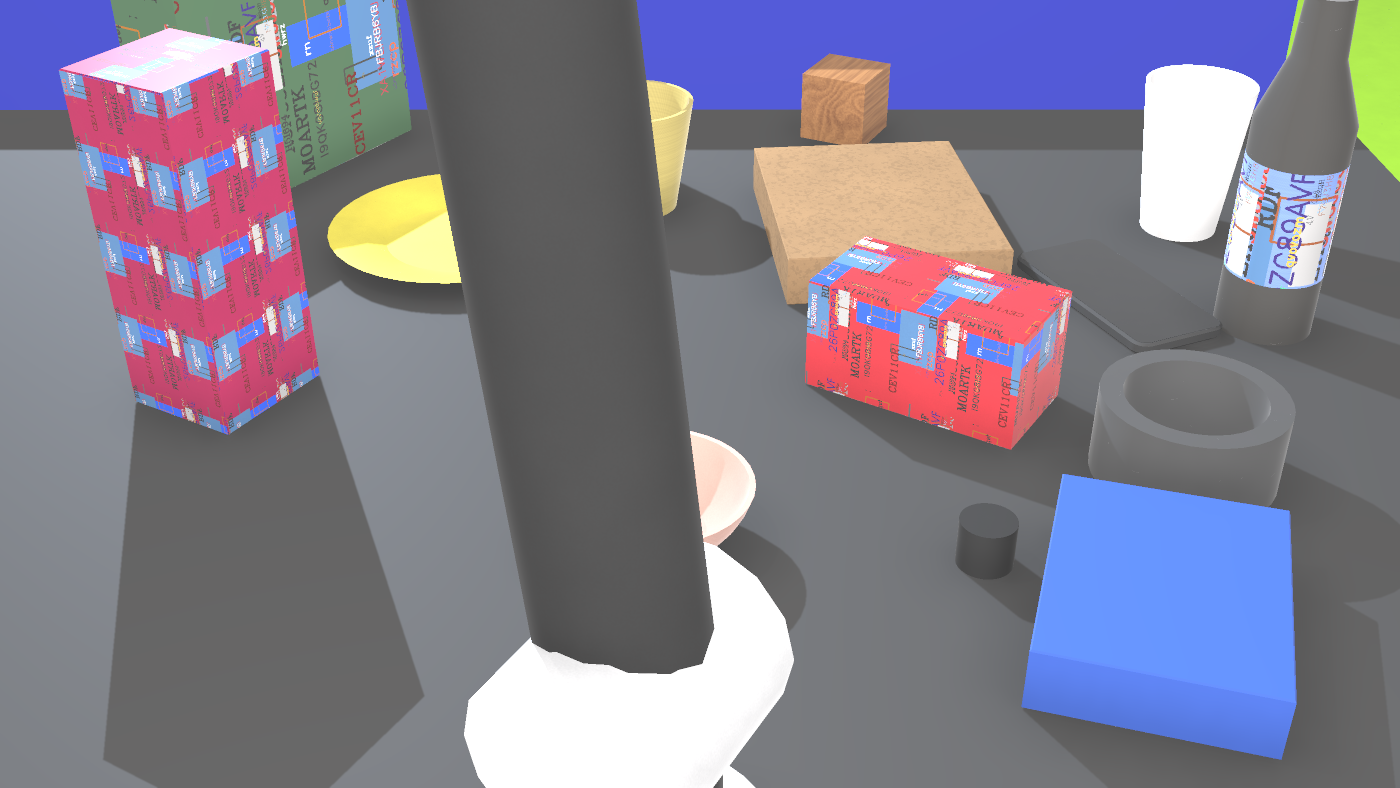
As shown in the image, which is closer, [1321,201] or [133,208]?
[133,208]

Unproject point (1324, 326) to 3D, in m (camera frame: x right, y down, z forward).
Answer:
(0.400, -0.043, 0.977)

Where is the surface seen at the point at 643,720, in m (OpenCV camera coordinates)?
(-0.018, 0.103, 0.482)

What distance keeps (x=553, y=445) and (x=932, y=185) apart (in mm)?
685

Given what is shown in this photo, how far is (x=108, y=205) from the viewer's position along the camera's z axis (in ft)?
2.717

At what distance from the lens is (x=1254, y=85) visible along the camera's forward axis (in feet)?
3.423

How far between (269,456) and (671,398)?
45.6cm

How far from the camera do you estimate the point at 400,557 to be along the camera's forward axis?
0.776 m

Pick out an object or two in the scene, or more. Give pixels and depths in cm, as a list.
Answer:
- box (872, 202): 105.9 cm
- block (844, 100): 121.4 cm

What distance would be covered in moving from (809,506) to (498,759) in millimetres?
327

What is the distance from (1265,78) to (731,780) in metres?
1.090

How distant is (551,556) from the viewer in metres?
0.475

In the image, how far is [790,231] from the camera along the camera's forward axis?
1.020 metres

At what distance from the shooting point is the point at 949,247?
0.999 m

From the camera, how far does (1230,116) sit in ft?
3.356

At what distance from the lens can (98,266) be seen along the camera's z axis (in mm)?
1054

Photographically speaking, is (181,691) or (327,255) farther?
(327,255)
